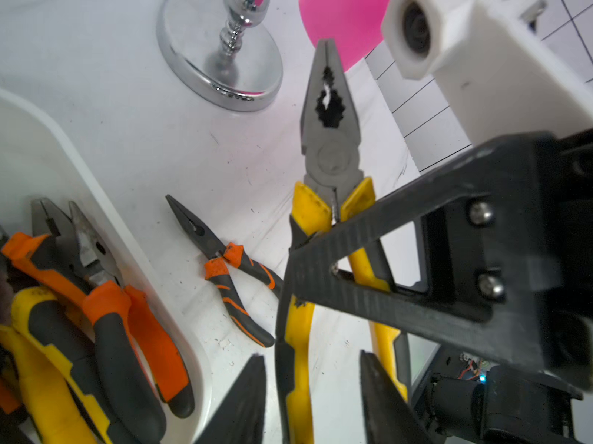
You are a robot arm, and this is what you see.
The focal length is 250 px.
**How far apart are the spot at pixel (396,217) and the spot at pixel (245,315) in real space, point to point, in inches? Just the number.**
7.8

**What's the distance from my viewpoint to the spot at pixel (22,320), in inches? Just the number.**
5.6

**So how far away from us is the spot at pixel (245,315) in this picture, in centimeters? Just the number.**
23.2

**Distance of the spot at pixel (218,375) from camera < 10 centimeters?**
Nope.

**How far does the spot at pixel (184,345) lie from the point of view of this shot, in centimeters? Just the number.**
16.4

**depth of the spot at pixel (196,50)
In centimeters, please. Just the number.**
27.1

